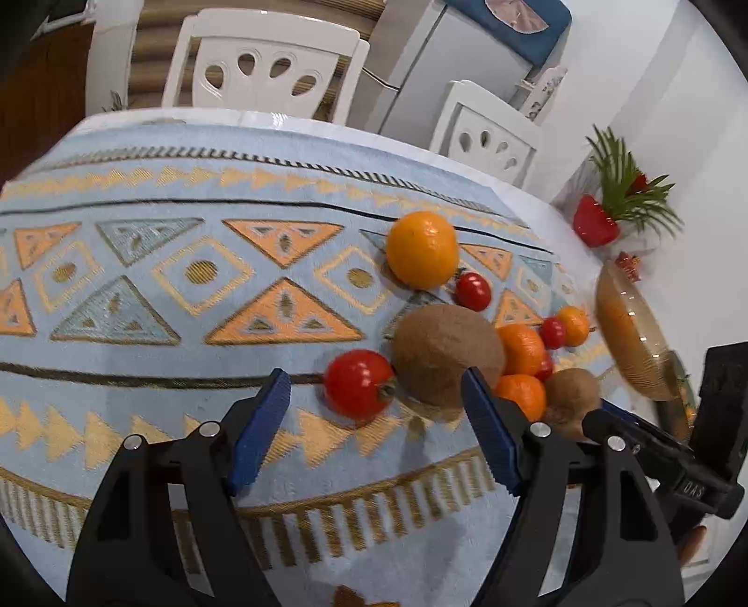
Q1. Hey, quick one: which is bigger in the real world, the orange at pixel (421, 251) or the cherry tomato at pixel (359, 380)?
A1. The orange.

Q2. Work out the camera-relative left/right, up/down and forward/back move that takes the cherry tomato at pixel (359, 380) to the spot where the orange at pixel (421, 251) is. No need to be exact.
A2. Right 4 cm, up 6 cm, forward 6 cm.

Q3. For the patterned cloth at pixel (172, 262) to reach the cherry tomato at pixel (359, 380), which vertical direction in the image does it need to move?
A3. Down.

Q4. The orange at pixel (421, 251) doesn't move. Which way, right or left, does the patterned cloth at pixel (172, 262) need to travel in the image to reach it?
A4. Right.

